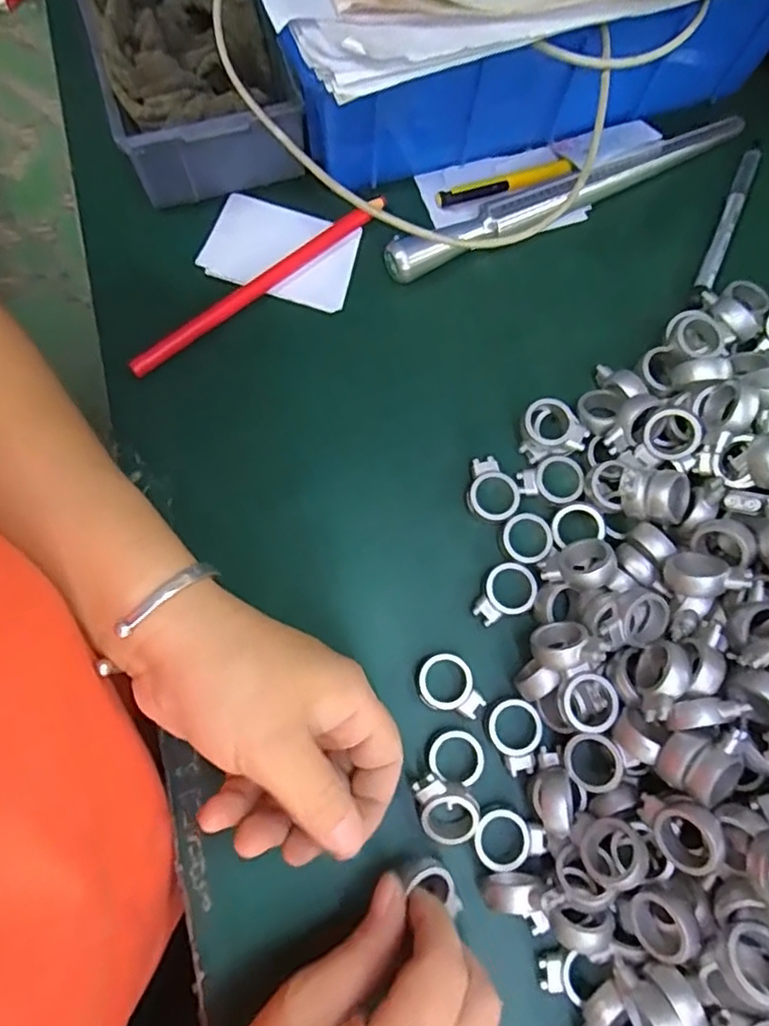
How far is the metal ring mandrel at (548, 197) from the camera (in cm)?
34.1
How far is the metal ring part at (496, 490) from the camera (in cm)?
31.5
